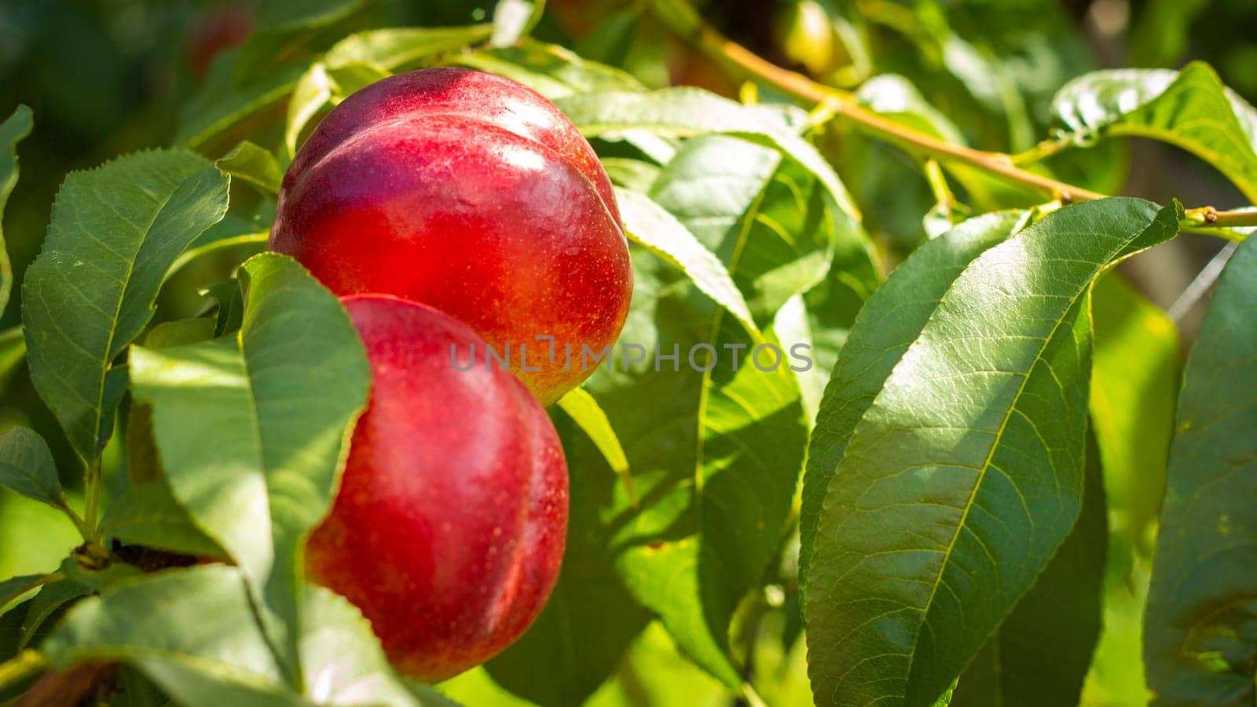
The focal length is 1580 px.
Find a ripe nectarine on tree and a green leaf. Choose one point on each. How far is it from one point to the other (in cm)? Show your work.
Ripe nectarine on tree: pixel (441, 496), depth ≈ 24.8 cm
Green leaf: pixel (695, 458), depth ≈ 35.4 cm
Difference in the image plane ≈ 4.4 cm
Depth difference = 35.4 - 24.8 = 10.6 cm
Total distance = √(difference in the image plane² + depth difference²) = √(4.4² + 10.6²) = 11.5 cm
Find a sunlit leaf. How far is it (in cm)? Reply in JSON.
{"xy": [886, 351], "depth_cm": 31.2}
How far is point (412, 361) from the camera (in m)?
0.256
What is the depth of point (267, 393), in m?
0.246
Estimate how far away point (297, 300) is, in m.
0.255
